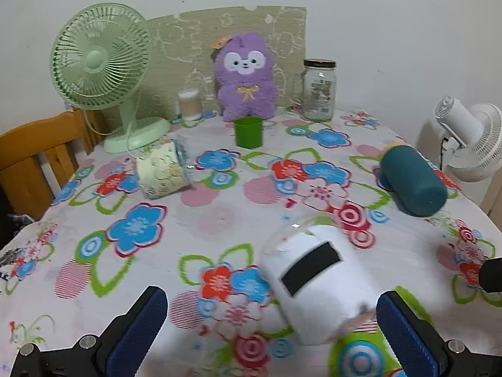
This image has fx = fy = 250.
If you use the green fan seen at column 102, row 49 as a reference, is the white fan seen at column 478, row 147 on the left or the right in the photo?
Right

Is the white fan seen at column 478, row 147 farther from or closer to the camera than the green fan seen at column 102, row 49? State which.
Farther

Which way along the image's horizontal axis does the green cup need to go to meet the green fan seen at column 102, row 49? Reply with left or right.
Left

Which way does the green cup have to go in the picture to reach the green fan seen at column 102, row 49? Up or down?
Up

